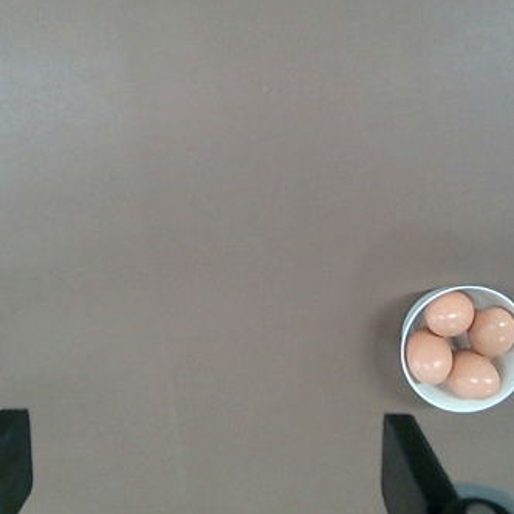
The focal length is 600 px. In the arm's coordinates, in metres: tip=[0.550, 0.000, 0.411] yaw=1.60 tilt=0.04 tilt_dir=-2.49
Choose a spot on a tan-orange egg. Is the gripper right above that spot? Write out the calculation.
Tan-orange egg: pixel (472, 380)
Going straight down, the gripper lands at: (245, 234)
Offset right in the image ≈ 0.200 m
Offset up in the image ≈ -0.126 m
Image right, in the arm's axes = (cos(yaw), sin(yaw)) = (cos(1.60), sin(1.60)) = (-0.029, 1.000)
Image up, in the arm's axes = (-sin(yaw), cos(yaw)) = (-1.000, -0.029)
Move = offset right × image right + offset up × image up = 0.200 × (-0.029, 1.000) + (-0.126) × (-1.000, -0.029) = (0.120, 0.204) m
Target = tip + move = (0.550, 0.000) + (0.120, 0.204) = (0.670, 0.204) m
Distance to move = √(0.120² + 0.204²) = 0.237 m
Lined up (within 0.02 m)? 0.237 ≥ 0.02, so no
